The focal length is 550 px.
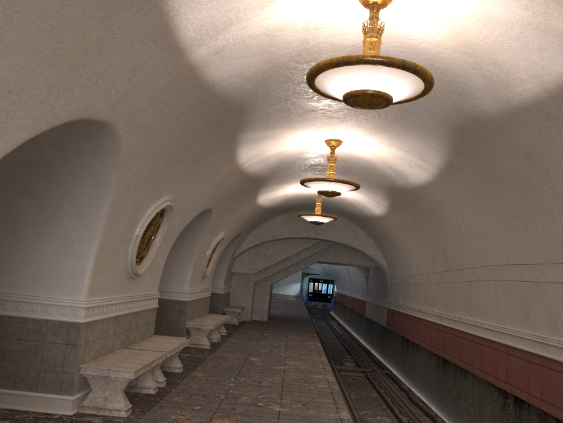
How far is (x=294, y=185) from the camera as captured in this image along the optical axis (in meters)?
13.5

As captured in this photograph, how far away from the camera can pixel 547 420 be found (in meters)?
7.14

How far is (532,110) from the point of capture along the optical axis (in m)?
5.35

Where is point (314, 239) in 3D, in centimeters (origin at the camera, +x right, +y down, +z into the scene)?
(115, 99, 1944)

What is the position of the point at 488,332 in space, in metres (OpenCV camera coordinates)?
(3.45, 2.01, 9.23)

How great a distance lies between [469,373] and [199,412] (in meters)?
5.90

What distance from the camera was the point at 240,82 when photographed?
5.95 meters

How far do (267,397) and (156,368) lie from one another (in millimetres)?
1606

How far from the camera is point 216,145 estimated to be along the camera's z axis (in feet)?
25.2

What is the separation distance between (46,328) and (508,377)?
6479 mm

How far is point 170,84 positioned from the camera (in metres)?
5.10

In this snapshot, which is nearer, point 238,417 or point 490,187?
point 238,417

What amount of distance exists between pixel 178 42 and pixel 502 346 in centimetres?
688

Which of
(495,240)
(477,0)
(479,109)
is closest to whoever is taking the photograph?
(477,0)

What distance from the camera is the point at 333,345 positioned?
24814 millimetres

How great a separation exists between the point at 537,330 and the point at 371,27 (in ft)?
16.7

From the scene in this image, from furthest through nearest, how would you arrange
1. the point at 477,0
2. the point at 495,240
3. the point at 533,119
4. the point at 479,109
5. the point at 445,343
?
1. the point at 445,343
2. the point at 495,240
3. the point at 479,109
4. the point at 533,119
5. the point at 477,0

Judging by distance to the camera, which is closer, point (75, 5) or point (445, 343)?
point (75, 5)

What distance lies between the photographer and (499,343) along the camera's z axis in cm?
875

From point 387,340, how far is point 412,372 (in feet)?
13.5

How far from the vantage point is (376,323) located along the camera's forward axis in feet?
72.6

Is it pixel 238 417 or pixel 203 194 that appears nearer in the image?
pixel 238 417

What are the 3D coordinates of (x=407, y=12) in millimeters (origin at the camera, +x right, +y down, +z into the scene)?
(1080, -1696, 4732)
